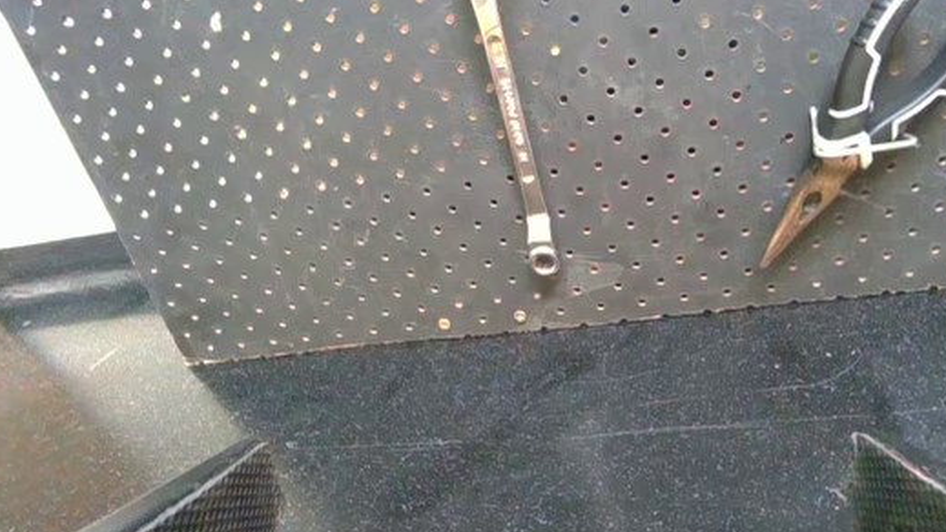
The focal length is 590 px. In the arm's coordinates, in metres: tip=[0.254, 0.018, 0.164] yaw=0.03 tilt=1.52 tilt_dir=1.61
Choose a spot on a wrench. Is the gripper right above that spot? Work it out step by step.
Wrench: at (507, 92)
Going straight down, the gripper lands: below the picture
Error right in the picture: about -0.036 m
Error up in the picture: about 0.243 m
Picture right, in the arm's axes = (cos(yaw), sin(yaw)) = (cos(0.03), sin(0.03)) = (1.000, 0.030)
Picture up, in the arm's axes = (-sin(yaw), cos(yaw)) = (-0.030, 1.000)
Move = error right * picture right + error up * picture up = -0.036 * (1.000, 0.030) + 0.243 * (-0.030, 1.000) = (-0.043, 0.242) m
Target = tip + move = (0.254, 0.018) + (-0.043, 0.242) = (0.211, 0.260) m
Distance to move = sqrt((-0.043)^2 + 0.242^2) = 0.246 m
Lined up (within 0.02 m)? 0.246 >= 0.02, so no
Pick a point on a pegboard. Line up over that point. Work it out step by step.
Pegboard: at (252, 164)
Going straight down, the gripper lands: below the picture
Error right in the picture: about -0.201 m
Error up in the picture: about 0.260 m
Picture right, in the arm's axes = (cos(yaw), sin(yaw)) = (cos(0.03), sin(0.03)) = (1.000, 0.030)
Picture up, in the arm's axes = (-sin(yaw), cos(yaw)) = (-0.030, 1.000)
Move = error right * picture right + error up * picture up = -0.201 * (1.000, 0.030) + 0.260 * (-0.030, 1.000) = (-0.209, 0.254) m
Target = tip + move = (0.254, 0.018) + (-0.209, 0.254) = (0.045, 0.272) m
Distance to move = sqrt((-0.209)^2 + 0.254^2) = 0.329 m
Lined up to begin with (within 0.02 m)? 0.329 >= 0.02, so no
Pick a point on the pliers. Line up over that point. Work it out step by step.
Pliers: at (859, 77)
Going straight down, the gripper lands: below the picture
Error right in the picture: about 0.132 m
Error up in the picture: about 0.218 m
Picture right, in the arm's axes = (cos(yaw), sin(yaw)) = (cos(0.03), sin(0.03)) = (1.000, 0.030)
Picture up, in the arm's axes = (-sin(yaw), cos(yaw)) = (-0.030, 1.000)
Move = error right * picture right + error up * picture up = 0.132 * (1.000, 0.030) + 0.218 * (-0.030, 1.000) = (0.125, 0.222) m
Target = tip + move = (0.254, 0.018) + (0.125, 0.222) = (0.379, 0.240) m
Distance to move = sqrt(0.125^2 + 0.222^2) = 0.255 m
Lined up to begin with (within 0.02 m)? 0.255 >= 0.02, so no
